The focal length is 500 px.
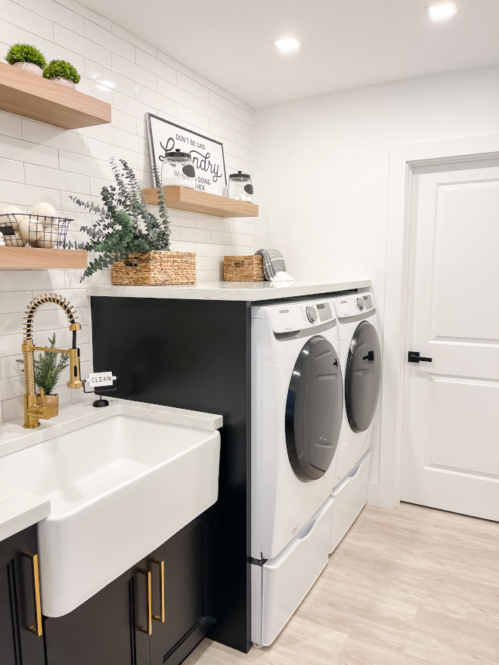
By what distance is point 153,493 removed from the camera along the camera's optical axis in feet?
4.71

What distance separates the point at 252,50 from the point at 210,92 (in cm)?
46

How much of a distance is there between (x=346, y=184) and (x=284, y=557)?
6.75 ft

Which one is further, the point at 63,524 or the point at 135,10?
the point at 135,10

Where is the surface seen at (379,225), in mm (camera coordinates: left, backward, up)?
(-741, -2861, 608)

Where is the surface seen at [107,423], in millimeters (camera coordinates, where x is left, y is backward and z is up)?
(536, -1901, -344)

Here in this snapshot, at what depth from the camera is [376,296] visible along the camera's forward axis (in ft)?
9.49

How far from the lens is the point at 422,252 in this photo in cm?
284

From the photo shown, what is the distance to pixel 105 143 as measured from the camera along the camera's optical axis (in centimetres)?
210

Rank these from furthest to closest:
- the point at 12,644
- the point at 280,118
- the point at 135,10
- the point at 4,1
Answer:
the point at 280,118 → the point at 135,10 → the point at 4,1 → the point at 12,644

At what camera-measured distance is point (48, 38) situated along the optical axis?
1822mm

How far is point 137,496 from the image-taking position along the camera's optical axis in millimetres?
1374

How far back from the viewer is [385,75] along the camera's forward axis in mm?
2680

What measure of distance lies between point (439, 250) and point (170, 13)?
5.83ft

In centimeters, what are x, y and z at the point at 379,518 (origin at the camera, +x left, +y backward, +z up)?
(-73, -285, -105)

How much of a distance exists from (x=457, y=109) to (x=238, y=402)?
199 centimetres

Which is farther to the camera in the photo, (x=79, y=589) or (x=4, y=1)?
(x=4, y=1)

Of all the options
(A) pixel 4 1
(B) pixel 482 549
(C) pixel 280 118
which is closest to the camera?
(A) pixel 4 1

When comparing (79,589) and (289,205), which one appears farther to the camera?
(289,205)

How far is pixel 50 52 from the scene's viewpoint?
183 cm

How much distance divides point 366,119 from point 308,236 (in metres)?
0.73

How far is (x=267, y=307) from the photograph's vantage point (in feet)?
5.60

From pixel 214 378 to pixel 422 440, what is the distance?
168 centimetres
